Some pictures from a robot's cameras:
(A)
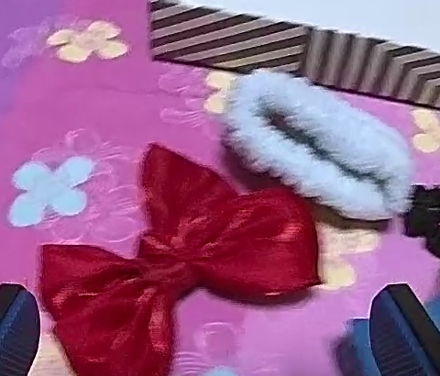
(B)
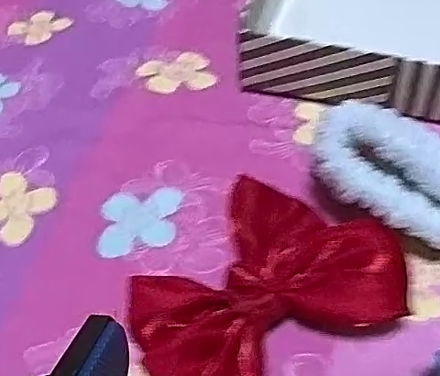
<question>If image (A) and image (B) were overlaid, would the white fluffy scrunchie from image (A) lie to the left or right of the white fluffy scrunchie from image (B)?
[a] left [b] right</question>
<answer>a</answer>
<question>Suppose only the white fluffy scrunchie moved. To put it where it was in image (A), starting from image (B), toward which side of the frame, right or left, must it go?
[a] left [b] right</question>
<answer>a</answer>
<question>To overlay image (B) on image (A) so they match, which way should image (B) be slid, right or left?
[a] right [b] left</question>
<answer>b</answer>
